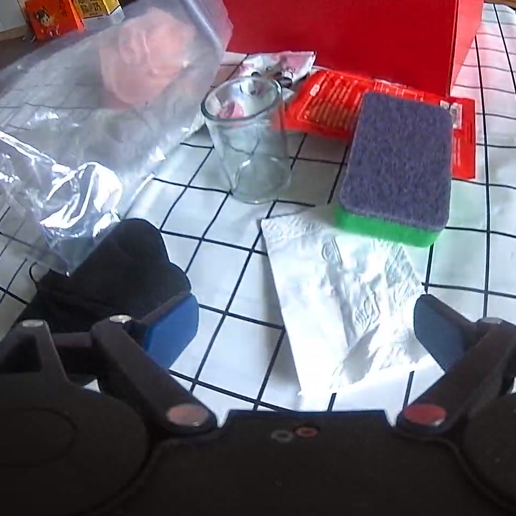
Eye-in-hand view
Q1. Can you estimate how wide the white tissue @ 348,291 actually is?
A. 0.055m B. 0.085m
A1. B. 0.085m

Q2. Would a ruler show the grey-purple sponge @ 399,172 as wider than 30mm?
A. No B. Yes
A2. B. Yes

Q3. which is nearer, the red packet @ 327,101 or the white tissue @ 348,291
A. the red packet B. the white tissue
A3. B. the white tissue

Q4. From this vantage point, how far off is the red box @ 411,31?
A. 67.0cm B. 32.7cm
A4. B. 32.7cm

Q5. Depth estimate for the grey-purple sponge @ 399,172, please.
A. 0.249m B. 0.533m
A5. A. 0.249m

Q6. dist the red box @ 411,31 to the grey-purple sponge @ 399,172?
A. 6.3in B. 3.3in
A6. A. 6.3in

